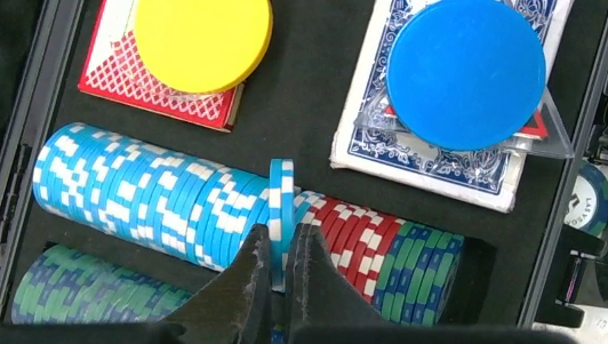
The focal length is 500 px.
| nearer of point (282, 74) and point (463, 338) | point (463, 338) |
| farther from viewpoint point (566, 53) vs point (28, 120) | point (28, 120) |
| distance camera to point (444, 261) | 7in |
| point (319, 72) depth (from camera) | 7in |
